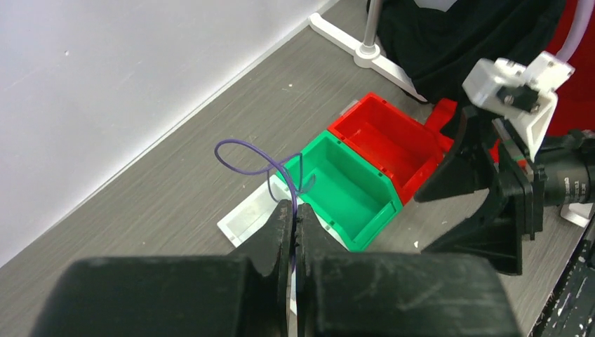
For the spot at pixel <353, 45> and the spot at pixel <167, 20>, whose distance to the camera is larger?
Answer: The spot at pixel <353, 45>
which of the spot at pixel <448, 48> and the spot at pixel <204, 190> does the camera see from farther away
Answer: The spot at pixel <204, 190>
What's the distance to the spot at pixel <20, 232> from the camera position?
Answer: 53.4cm
Would you say the spot at pixel <339, 41> is behind the spot at pixel <282, 196>, depth-wise, from the camera's view? Answer yes or no.
Answer: Yes
